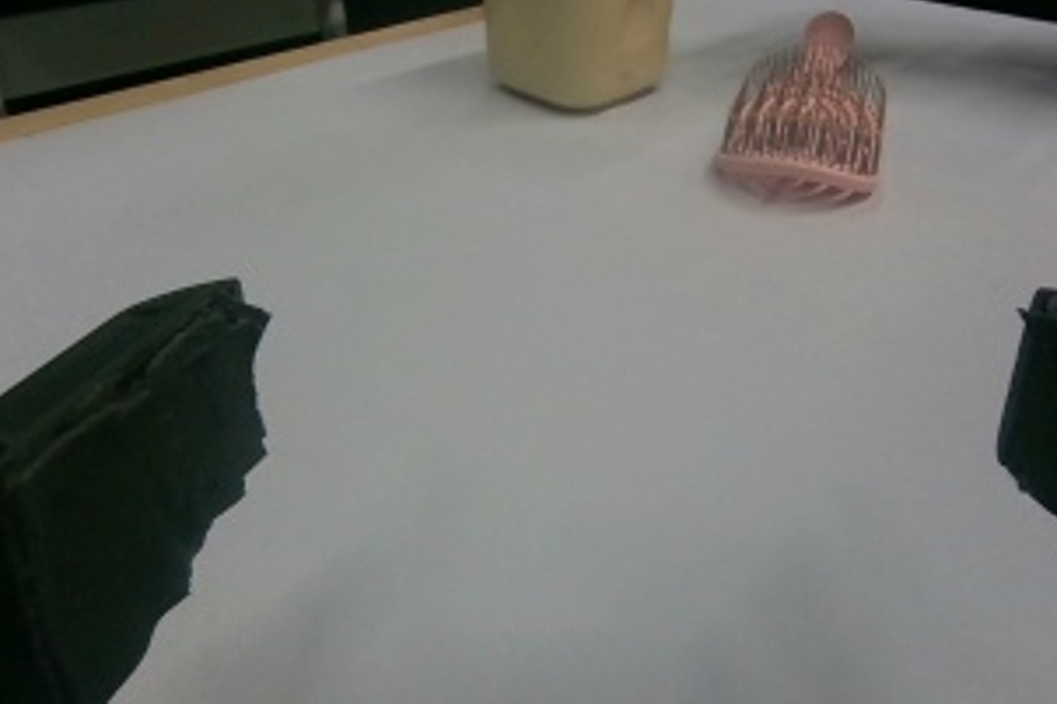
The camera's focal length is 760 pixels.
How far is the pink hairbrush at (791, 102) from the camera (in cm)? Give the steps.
True size ~ 6.8 cm
Edge pixels: (736, 97), (882, 111)
Size in pixels = sqrt((882 - 736)**2 + (111 - 97)**2) = 147 px
Distance = focal length * true size / size in pixels = 760 * 6.8 / 147 = 35.2 cm
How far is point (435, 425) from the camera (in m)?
0.213
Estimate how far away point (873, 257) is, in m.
0.290
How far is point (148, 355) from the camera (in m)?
0.073
